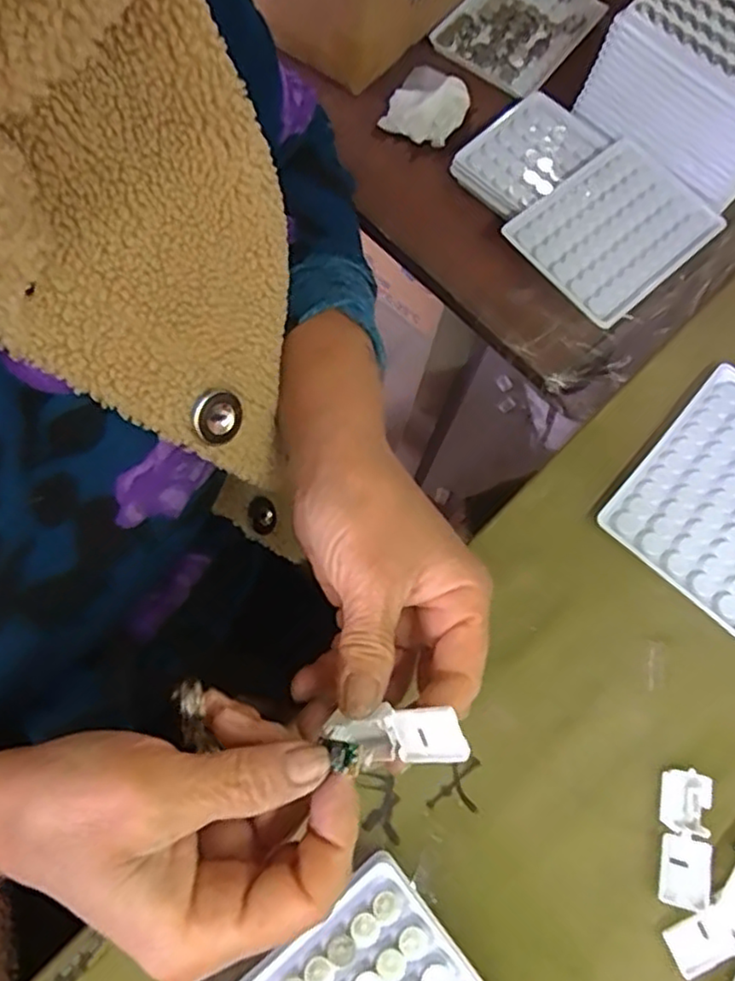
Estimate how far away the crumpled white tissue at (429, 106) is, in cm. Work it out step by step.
Opposite edges: (444, 73), (410, 141)
True span ≈ 5.3 cm
Apparent span = √((444 - 410)² + (141 - 73)²) = 76 px
Focal length ≈ 680 px
Distance from the camera = focal length · true span / apparent span = 680 · 5.3 / 76 = 47.4 cm
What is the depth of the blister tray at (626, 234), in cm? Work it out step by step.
Opposite edges: (550, 282), (673, 174)
True span ≈ 10.8 cm
Apparent span = √((673 - 550)² + (282 - 174)²) = 164 px
Distance from the camera = focal length · true span / apparent span = 680 · 10.8 / 164 = 44.8 cm
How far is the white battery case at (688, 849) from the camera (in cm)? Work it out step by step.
Opposite edges: (686, 769), (684, 910)
True span ≈ 6.3 cm
Apparent span = √((686 - 684)² + (910 - 769)²) = 141 px
Distance from the camera = focal length · true span / apparent span = 680 · 6.3 / 141 = 30.4 cm
